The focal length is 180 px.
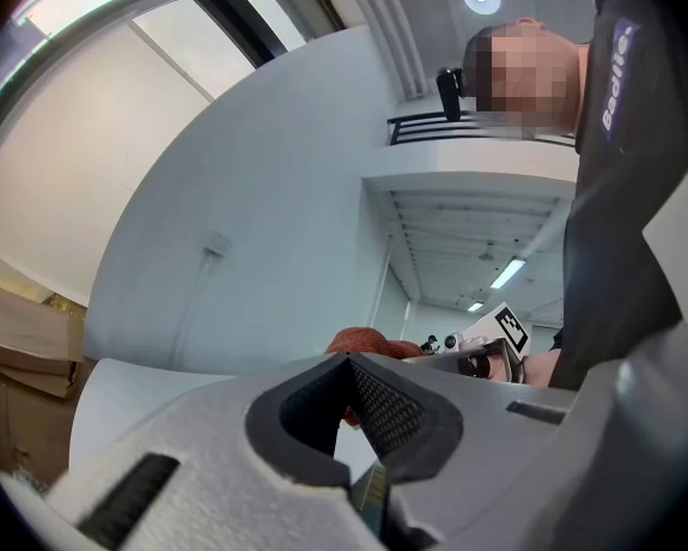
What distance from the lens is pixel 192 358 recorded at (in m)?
0.589

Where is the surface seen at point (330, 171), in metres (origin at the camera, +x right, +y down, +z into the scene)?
(-0.096, -0.739, 1.173)

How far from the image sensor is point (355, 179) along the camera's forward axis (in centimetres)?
147.1

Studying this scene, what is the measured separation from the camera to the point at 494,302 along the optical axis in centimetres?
364.8

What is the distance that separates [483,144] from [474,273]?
2448 millimetres

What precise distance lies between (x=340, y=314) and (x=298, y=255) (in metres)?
0.732

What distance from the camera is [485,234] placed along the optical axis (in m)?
1.893

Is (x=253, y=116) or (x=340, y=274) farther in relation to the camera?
(x=340, y=274)

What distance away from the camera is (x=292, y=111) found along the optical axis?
2.597 feet

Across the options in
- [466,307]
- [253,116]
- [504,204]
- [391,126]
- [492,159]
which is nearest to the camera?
[253,116]

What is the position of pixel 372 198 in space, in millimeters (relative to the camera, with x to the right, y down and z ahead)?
(306, -823, 1810)

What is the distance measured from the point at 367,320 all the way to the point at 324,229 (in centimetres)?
132.9

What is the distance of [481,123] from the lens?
4.199 feet

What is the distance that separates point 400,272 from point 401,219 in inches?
54.31

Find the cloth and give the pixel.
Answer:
[363,341]

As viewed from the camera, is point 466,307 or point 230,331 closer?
point 230,331

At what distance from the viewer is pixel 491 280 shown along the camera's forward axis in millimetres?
2864

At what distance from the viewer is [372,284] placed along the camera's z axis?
212.1 centimetres
